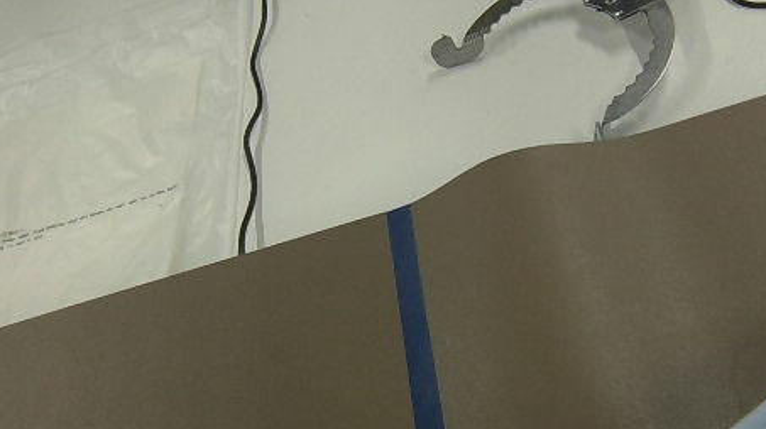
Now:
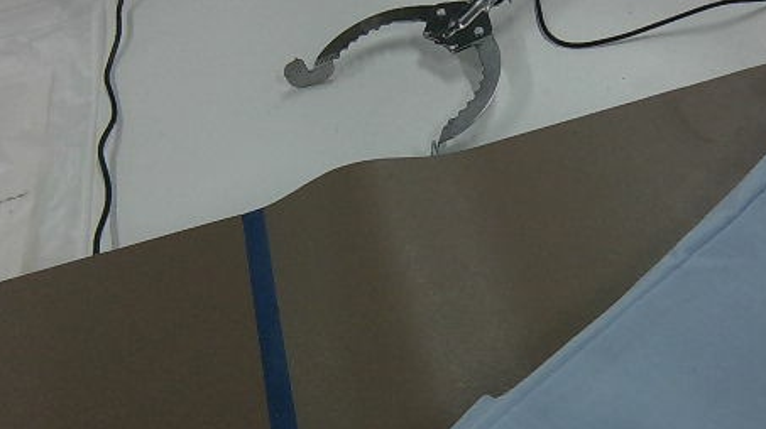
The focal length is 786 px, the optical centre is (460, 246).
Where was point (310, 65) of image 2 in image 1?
[458, 42]
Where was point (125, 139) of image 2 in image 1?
[271, 128]
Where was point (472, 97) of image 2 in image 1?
[641, 70]
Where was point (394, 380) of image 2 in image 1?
[564, 414]
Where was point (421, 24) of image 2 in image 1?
out of view
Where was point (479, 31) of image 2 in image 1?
out of view
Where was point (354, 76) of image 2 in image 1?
[506, 53]
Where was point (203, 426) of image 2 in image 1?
out of view
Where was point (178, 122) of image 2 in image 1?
[322, 108]
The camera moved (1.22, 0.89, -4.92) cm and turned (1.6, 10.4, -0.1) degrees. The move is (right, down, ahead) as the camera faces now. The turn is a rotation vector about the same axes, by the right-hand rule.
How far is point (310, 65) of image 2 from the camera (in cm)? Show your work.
In image 1: (458, 42)
Lens distortion: small
With the camera's turn undone = (458, 42) rotated by (-1.6, -10.4, 0.1) degrees = (315, 62)
Shift in x = 315 − 310 = 5 px, too small to triangulate
Depth ≈ 57.7 cm
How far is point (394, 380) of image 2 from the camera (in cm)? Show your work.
In image 1: (564, 414)
Lens distortion: small
With the camera's turn undone = (564, 414) rotated by (-1.6, -10.4, 0.1) degrees = (421, 436)
Shift in y = 436 − 380 = 56 px
Pixels from centre = 436 − 246 = 190 px
Depth = (focal length × move down − pixels from centre × move ahead) ÷ shift = (786 × 0.89 − 190 × (-4.92)) ÷ 56 = (699.54 − (-934.8)) ÷ 56 = 1634.34 ÷ 56 = 29.2 cm
